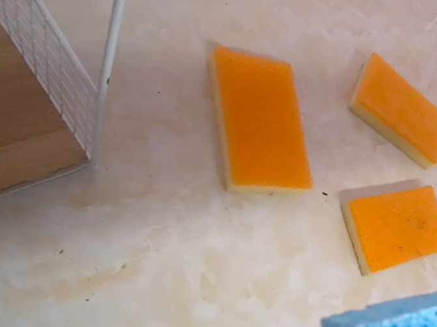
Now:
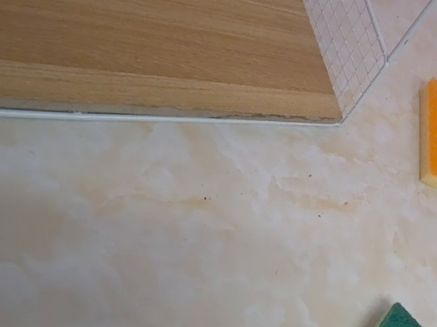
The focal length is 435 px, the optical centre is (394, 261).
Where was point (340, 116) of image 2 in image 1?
[83, 157]
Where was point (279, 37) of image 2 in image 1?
out of view
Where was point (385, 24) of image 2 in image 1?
out of view
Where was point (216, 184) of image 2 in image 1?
out of view
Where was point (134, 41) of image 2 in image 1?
out of view
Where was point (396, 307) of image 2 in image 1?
out of view
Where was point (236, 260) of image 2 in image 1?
out of view
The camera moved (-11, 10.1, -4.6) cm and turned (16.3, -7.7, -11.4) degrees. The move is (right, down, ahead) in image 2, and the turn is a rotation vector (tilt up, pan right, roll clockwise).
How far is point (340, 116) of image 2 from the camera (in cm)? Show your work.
Match in image 1: (83, 157)
Lens distortion: small, but non-square pixels can throw off triangulation
Depth ≈ 36.5 cm
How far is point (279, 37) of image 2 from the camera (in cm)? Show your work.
Match in image 1: out of view, so can't triangulate
Depth ≈ 35.6 cm
